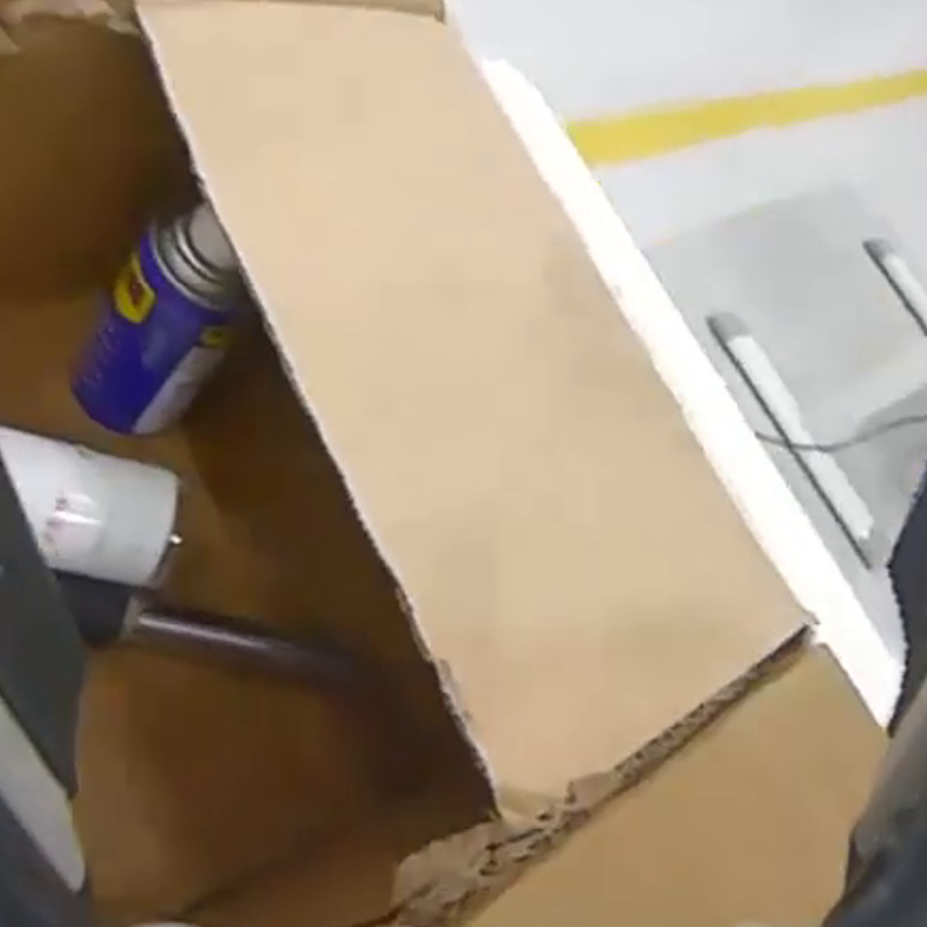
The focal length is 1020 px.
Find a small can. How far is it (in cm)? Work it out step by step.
Pixel: (160, 339)
Endpoints: (110, 296), (227, 348)
Size in pixels = √((227 - 110)² + (348 - 296)²) = 128 px
True size ≈ 4.1 cm
Depth = focal length × true size / size in pixels = 1020 × 4.1 / 128 = 32.7 cm
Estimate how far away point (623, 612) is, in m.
0.261
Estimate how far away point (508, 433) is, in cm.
27.0
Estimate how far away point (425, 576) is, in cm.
23.6
